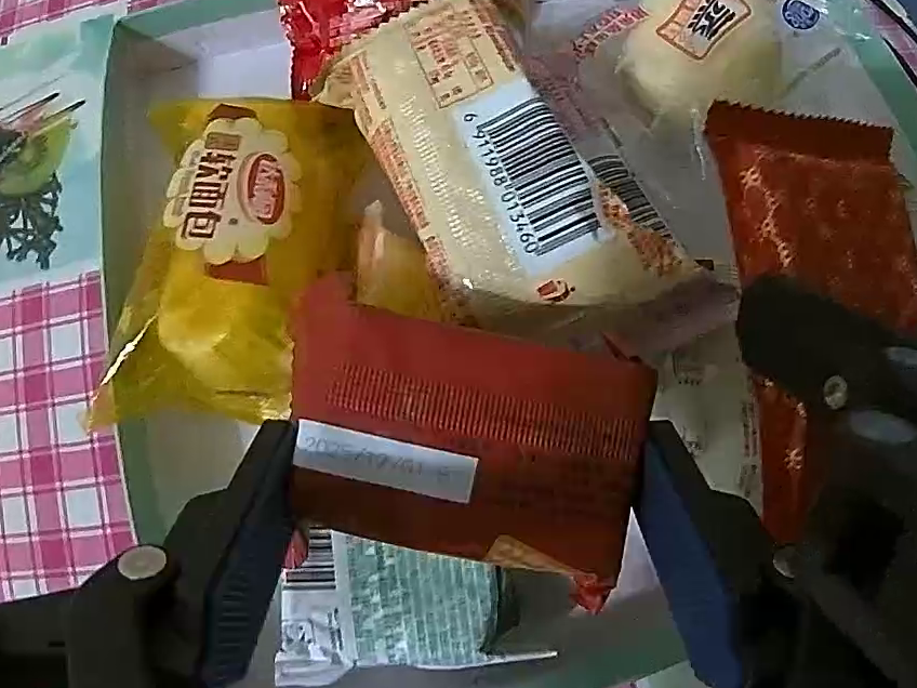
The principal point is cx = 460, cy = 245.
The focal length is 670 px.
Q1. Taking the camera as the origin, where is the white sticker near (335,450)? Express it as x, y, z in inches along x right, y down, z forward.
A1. -0.8, 1.2, 4.2

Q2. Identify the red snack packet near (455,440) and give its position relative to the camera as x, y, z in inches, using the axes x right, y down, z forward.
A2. 0.0, 1.2, 4.3

